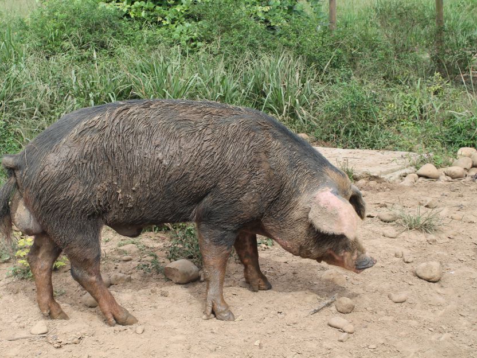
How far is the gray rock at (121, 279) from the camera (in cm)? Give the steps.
Edges: (109, 280), (130, 276)
Actual size ≈ 17.6 cm
Size in pixels = √((130 - 109)² + (280 - 276)²) = 21 px
Focal length ≈ 600 px
Depth = focal length · actual size / size in pixels = 600 · 17.6 / 21 = 502.9 cm
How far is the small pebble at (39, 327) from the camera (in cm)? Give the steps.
Edges: (30, 330), (48, 330)
Actual size ≈ 12.5 cm
Size in pixels = 48 - 30 = 18 px
Depth = focal length · actual size / size in pixels = 600 · 12.5 / 18 = 416.7 cm
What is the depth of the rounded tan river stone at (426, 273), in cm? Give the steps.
Edges: (414, 271), (442, 271)
Actual size ≈ 21.5 cm
Size in pixels = 442 - 414 = 28 px
Depth = focal length · actual size / size in pixels = 600 · 21.5 / 28 = 460.7 cm
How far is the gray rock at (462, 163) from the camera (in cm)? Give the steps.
Edges: (452, 162), (472, 166)
Actual size ≈ 22.9 cm
Size in pixels = √((472 - 452)² + (166 - 162)²) = 20 px
Depth = focal length · actual size / size in pixels = 600 · 22.9 / 20 = 687.0 cm
